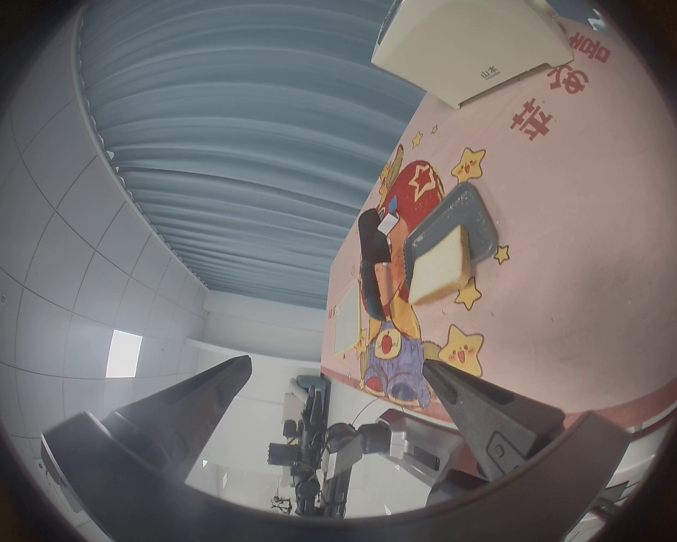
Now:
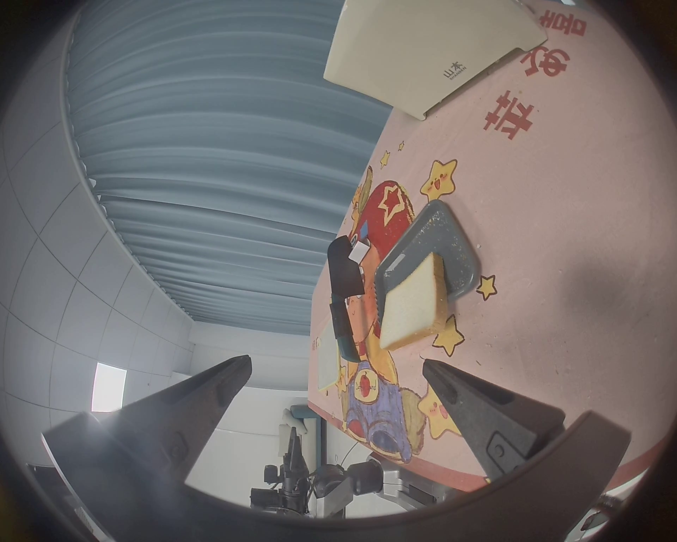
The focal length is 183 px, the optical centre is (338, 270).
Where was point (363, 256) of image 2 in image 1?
[391, 228]
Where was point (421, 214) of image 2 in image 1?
[452, 193]
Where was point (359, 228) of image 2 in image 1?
[387, 202]
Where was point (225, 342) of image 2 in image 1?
[238, 310]
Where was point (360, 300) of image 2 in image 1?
[386, 268]
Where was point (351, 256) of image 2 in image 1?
[380, 228]
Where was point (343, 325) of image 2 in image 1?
[371, 287]
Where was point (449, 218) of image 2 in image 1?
[475, 198]
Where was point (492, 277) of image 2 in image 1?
[506, 247]
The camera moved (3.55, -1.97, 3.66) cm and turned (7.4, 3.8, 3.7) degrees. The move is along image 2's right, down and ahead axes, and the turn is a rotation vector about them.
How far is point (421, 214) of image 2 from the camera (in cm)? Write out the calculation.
Match in image 1: (452, 193)
Lens distortion: too large to triangulate
Estimated depth ~ 19.6 cm
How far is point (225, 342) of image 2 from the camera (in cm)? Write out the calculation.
Match in image 1: (238, 310)
Lens distortion: too large to triangulate
Estimated depth ~ 333.0 cm
